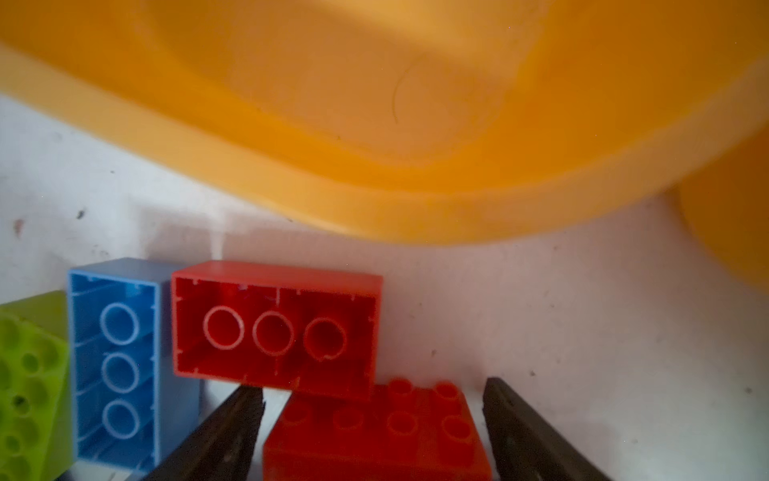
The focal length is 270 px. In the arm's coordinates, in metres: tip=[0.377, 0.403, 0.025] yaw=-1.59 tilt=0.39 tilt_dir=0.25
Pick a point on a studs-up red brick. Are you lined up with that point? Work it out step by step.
Studs-up red brick: pixel (375, 437)
Where the gripper would land: (366, 393)
Gap right in the picture ≈ 0.005 m
Gap up in the picture ≈ -0.003 m
Picture right, in the arm's axes = (cos(yaw), sin(yaw)) = (cos(-1.59), sin(-1.59)) = (-0.019, -1.000)
Picture up, in the arm's axes = (-sin(yaw), cos(yaw)) = (1.000, -0.019)
Move = gap right × picture right + gap up × picture up = 0.005 × (-0.019, -1.000) + (-0.003) × (1.000, -0.019) = (-0.003, -0.005) m
Goal = tip + move = (0.377, 0.403) + (-0.003, -0.005) = (0.374, 0.398) m
Length of the move = √((-0.003)² + (-0.005)²) = 0.006 m
Lined up (within 0.02 m)? 0.006 < 0.02, so yes
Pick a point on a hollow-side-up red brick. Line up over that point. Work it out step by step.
Hollow-side-up red brick: pixel (276, 329)
Where the gripper would land: (366, 393)
Gap right in the picture ≈ -0.028 m
Gap up in the picture ≈ 0.023 m
Picture right, in the arm's axes = (cos(yaw), sin(yaw)) = (cos(-1.59), sin(-1.59)) = (-0.019, -1.000)
Picture up, in the arm's axes = (-sin(yaw), cos(yaw)) = (1.000, -0.019)
Move = gap right × picture right + gap up × picture up = -0.028 × (-0.019, -1.000) + 0.023 × (1.000, -0.019) = (0.024, 0.028) m
Goal = tip + move = (0.377, 0.403) + (0.024, 0.028) = (0.401, 0.431) m
Length of the move = √(0.024² + 0.028²) = 0.037 m
Lined up before moving (within 0.02 m)? 0.037 ≥ 0.02, so no
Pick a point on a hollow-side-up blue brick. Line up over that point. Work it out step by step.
Hollow-side-up blue brick: pixel (119, 362)
Where the gripper would land: (366, 393)
Gap right in the picture ≈ -0.085 m
Gap up in the picture ≈ 0.010 m
Picture right, in the arm's axes = (cos(yaw), sin(yaw)) = (cos(-1.59), sin(-1.59)) = (-0.019, -1.000)
Picture up, in the arm's axes = (-sin(yaw), cos(yaw)) = (1.000, -0.019)
Move = gap right × picture right + gap up × picture up = -0.085 × (-0.019, -1.000) + 0.010 × (1.000, -0.019) = (0.012, 0.085) m
Goal = tip + move = (0.377, 0.403) + (0.012, 0.085) = (0.389, 0.488) m
Length of the move = √(0.012² + 0.085²) = 0.086 m
Lined up before moving (within 0.02 m)? 0.086 ≥ 0.02, so no
